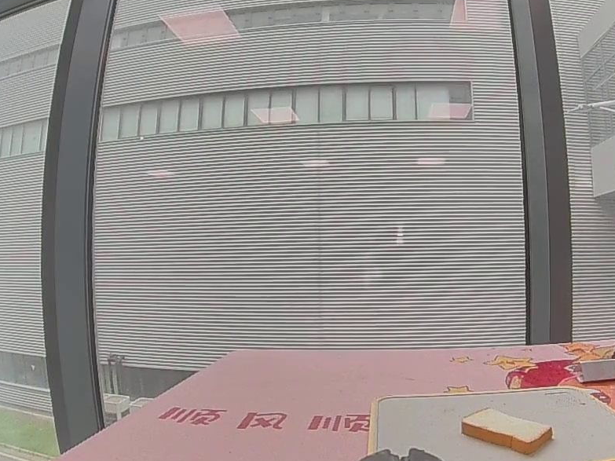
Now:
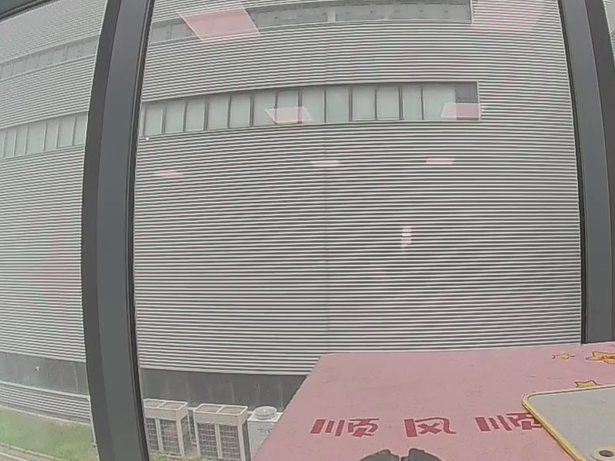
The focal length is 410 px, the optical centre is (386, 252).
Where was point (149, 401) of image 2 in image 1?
[112, 397]
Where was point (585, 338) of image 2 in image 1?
[528, 341]
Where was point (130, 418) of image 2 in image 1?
[90, 412]
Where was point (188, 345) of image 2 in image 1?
[142, 342]
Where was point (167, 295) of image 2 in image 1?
[123, 293]
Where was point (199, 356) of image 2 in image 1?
[152, 352]
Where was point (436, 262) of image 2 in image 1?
[375, 263]
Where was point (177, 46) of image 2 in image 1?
[135, 54]
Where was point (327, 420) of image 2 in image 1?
[181, 408]
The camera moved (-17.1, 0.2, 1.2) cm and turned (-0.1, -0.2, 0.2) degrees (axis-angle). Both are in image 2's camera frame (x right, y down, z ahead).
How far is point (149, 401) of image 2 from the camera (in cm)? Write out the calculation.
Match in image 1: (112, 397)
Lens distortion: too large to triangulate
Estimated depth ≈ 118.8 cm
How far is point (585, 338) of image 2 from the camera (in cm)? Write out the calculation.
Match in image 1: (528, 341)
Lens distortion: too large to triangulate
Estimated depth ≈ 112.8 cm
